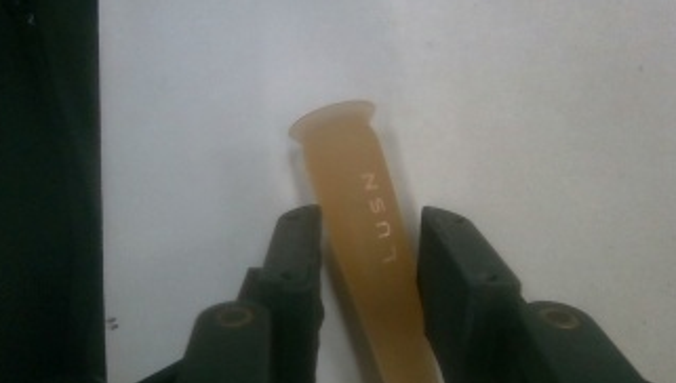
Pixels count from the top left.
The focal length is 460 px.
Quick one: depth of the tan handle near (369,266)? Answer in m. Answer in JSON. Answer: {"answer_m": 0.089}
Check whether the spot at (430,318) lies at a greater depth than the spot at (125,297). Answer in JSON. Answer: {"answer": false}
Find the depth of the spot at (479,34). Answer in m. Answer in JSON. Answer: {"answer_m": 0.126}
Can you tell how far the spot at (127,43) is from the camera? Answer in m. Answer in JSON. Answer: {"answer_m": 0.123}
